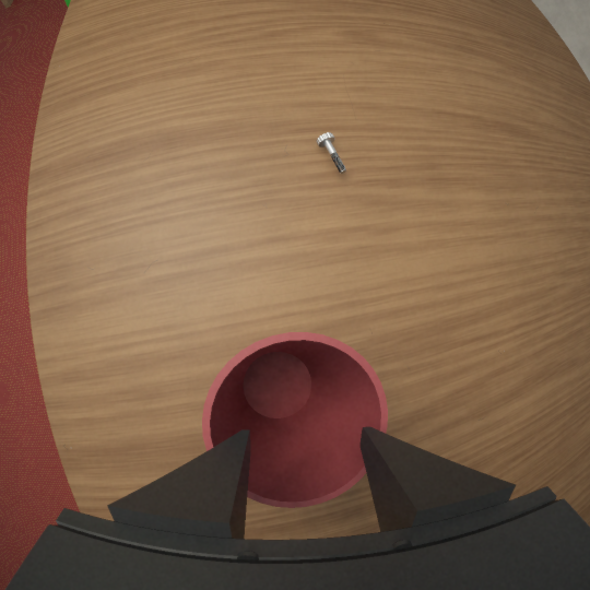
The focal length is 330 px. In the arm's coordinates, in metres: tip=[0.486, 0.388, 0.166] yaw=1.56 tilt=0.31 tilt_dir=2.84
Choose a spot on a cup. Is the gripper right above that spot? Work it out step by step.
Cup: at (297, 415)
Where the gripper would land: (281, 391)
Gap right in the image ≈ 0.010 m
Gap up in the image ≈ -0.015 m
Image right, in the arm's axes = (cos(yaw), sin(yaw)) = (cos(1.56), sin(1.56)) = (0.011, 1.000)
Image up, in the arm's axes = (-sin(yaw), cos(yaw)) = (-1.000, 0.011)
Move = gap right * image right + gap up * image up = 0.010 * (0.011, 1.000) + (-0.015) * (-1.000, 0.011) = (0.015, 0.010) m
New position = tip + move = (0.486, 0.388) + (0.015, 0.010) = (0.501, 0.398) m
Distance to move = sqrt(0.015^2 + 0.010^2) = 0.018 m
Lined up (within 0.02 m)? 0.018 < 0.02, so yes
